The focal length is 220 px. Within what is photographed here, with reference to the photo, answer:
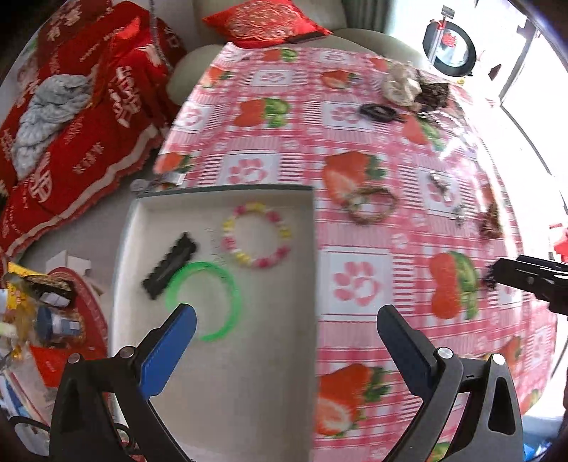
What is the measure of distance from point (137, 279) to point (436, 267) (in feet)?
1.125

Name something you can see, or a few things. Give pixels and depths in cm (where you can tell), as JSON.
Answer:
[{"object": "red-covered sofa", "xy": [105, 131]}, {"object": "black hair clip", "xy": [170, 267], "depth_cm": 20.8}, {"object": "green bangle", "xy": [209, 299]}, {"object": "white tray", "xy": [227, 391], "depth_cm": 17.0}]

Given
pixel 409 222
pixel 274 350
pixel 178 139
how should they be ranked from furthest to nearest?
pixel 178 139
pixel 409 222
pixel 274 350

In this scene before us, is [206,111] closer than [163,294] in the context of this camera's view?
No

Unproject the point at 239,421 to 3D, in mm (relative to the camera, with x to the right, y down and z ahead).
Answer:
(-47, 175, 159)

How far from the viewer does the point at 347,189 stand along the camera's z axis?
0.240 m

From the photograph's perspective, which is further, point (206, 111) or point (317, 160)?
point (206, 111)

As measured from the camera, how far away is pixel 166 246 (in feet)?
0.730

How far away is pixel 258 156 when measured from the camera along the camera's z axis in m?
0.262

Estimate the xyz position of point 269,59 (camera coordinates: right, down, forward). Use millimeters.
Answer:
(-38, -415, 365)

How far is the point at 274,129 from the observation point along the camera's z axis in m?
0.277

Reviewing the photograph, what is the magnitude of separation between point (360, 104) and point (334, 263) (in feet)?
0.881

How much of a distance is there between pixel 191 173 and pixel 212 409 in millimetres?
284

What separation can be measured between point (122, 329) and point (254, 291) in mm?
163

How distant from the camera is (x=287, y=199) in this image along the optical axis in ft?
0.719

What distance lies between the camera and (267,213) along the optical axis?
0.734ft

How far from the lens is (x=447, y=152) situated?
25.9 centimetres

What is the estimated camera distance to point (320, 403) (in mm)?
169
